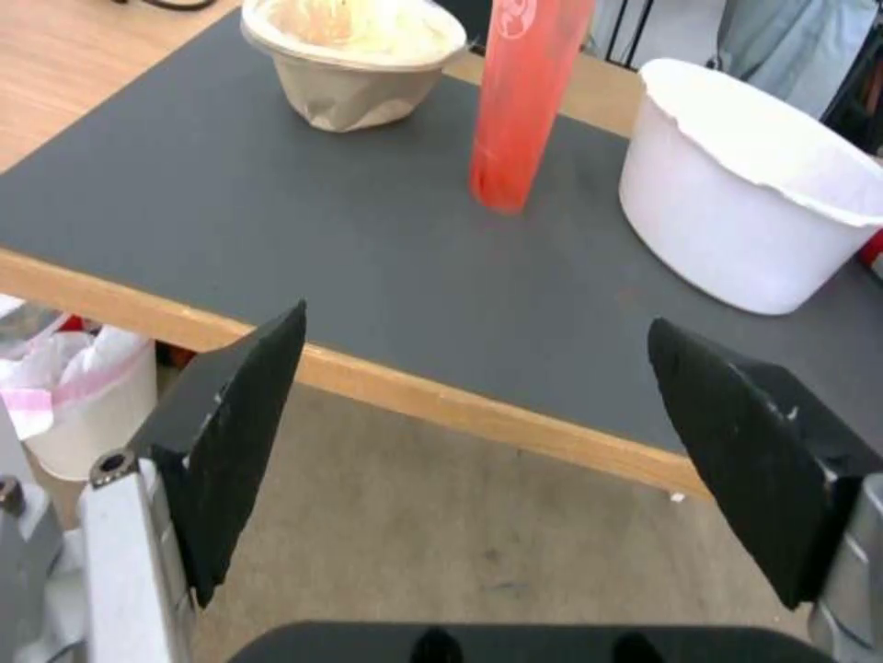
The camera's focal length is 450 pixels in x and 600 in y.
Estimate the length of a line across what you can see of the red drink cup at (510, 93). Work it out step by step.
Real size ≈ 6.1 cm
Edges: (482, 84), (557, 109)
Apparent size = √((557 - 482)² + (109 - 84)²) = 79 px
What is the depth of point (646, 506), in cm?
123.5
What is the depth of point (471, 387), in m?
0.269
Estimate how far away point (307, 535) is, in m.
0.993
